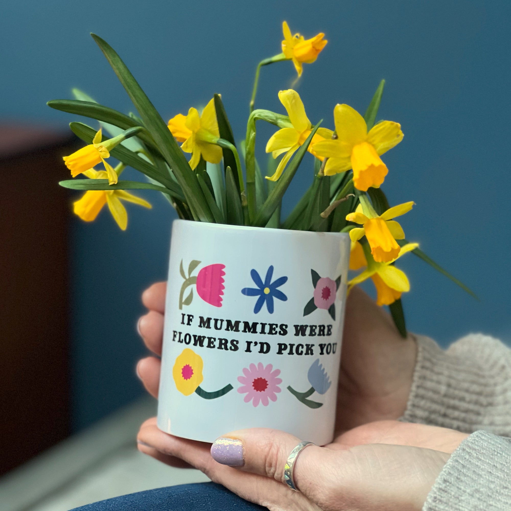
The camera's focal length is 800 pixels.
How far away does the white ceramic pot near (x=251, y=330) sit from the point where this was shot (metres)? 0.360
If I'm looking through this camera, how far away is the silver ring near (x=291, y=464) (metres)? 0.348
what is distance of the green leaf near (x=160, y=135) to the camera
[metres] 0.357
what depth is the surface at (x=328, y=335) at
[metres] 0.377
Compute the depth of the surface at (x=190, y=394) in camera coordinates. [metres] 0.369
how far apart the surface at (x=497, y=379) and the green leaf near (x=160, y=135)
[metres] 0.261
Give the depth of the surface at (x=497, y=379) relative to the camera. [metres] 0.484
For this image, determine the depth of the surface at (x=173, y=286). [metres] 0.384
